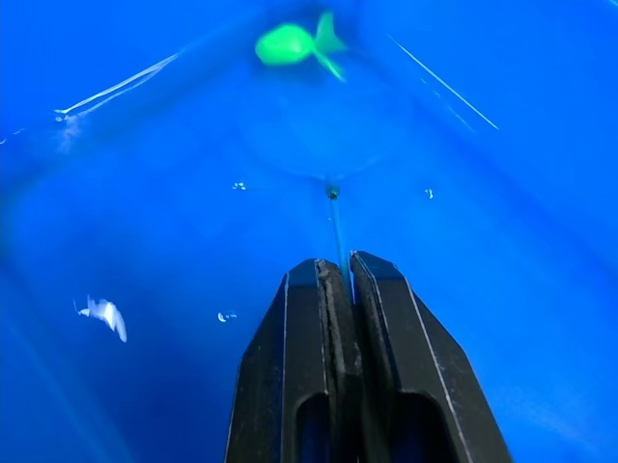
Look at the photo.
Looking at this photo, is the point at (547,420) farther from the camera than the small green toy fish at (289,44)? no
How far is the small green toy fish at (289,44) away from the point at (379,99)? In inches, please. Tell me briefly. Looks like 1.9 inches.
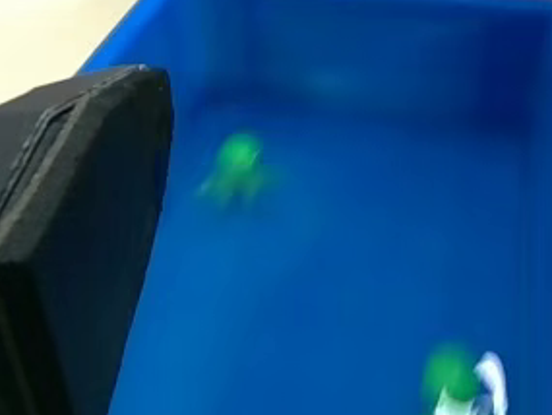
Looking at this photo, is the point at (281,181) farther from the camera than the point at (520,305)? yes
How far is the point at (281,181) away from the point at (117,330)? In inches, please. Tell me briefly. Looks like 9.8 inches.
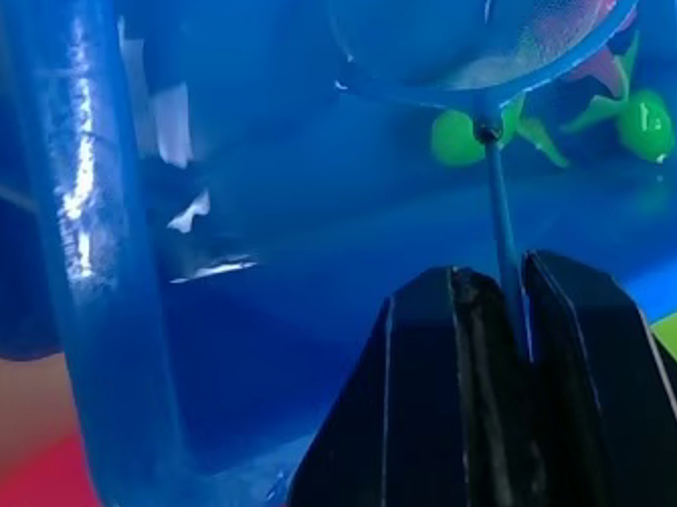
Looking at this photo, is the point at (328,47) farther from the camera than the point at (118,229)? yes
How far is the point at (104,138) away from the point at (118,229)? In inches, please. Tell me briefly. Looks like 0.4 inches.
